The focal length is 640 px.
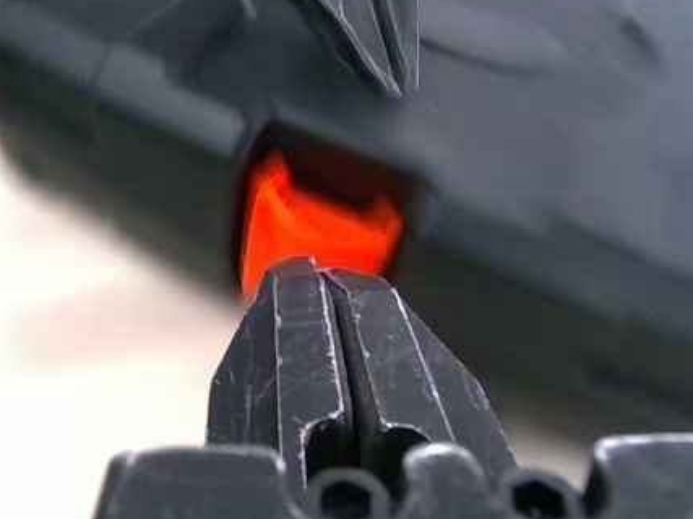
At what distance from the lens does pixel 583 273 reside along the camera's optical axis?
0.404 feet

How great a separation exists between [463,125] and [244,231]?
5.1 centimetres

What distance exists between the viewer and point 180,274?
0.574 ft

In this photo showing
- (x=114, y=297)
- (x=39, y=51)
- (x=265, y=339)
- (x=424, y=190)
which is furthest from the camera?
(x=114, y=297)

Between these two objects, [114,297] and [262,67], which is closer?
[262,67]

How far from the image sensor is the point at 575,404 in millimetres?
141

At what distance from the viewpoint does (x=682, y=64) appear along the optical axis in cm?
16.6

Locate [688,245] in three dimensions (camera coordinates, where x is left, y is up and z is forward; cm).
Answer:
(-6.3, 0.3, 12.6)

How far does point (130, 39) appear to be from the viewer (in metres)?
0.139

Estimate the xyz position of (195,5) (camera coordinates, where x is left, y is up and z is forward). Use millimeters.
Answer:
(33, 57, 141)

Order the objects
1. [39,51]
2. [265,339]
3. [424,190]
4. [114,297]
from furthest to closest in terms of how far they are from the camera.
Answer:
[114,297] > [39,51] > [424,190] > [265,339]

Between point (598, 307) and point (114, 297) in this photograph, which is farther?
point (114, 297)

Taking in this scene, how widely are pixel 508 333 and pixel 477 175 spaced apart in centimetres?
3.2

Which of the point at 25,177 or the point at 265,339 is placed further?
the point at 25,177

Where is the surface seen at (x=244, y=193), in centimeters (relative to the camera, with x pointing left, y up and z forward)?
(2.2, 1.4, 13.5)

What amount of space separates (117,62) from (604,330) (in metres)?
0.113

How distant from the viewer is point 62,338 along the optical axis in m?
0.156

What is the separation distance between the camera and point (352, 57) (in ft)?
0.422

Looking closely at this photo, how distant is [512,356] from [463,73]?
6.0cm

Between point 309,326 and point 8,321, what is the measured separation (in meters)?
0.117

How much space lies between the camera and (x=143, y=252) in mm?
179

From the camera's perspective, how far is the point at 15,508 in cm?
12.9

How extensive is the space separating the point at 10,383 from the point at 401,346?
115 mm
